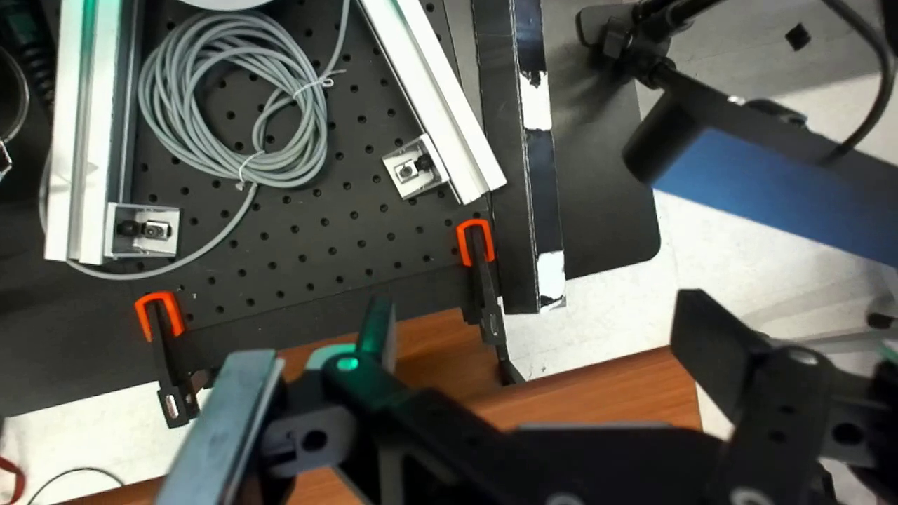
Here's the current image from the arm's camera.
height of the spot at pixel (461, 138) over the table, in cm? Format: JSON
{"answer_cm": 2.6}

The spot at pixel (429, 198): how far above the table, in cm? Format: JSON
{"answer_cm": 0.0}

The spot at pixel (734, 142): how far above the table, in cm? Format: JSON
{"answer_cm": 25.9}

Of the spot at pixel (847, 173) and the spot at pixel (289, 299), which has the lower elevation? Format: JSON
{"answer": "spot at pixel (289, 299)"}

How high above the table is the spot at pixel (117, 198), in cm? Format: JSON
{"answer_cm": 2.4}

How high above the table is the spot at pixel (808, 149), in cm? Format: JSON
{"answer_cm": 24.7}

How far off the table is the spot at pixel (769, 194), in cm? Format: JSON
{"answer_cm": 24.4}

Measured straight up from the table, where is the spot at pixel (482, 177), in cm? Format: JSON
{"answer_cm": 2.9}

